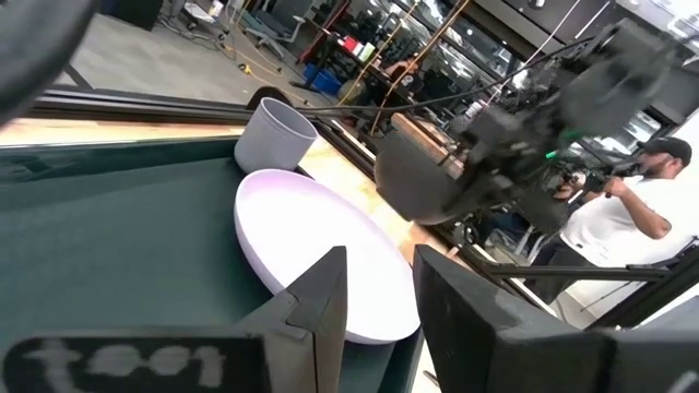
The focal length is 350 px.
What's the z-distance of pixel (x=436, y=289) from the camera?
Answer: It's roughly 3.3 inches from the lens.
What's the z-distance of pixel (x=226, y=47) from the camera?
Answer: It's roughly 148.7 inches from the lens.
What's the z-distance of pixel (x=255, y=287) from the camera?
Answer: It's roughly 12.8 inches from the lens.
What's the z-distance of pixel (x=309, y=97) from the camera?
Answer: It's roughly 156.8 inches from the lens.
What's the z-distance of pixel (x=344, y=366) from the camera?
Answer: It's roughly 12.4 inches from the lens.
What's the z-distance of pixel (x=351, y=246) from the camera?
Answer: It's roughly 19.1 inches from the lens.
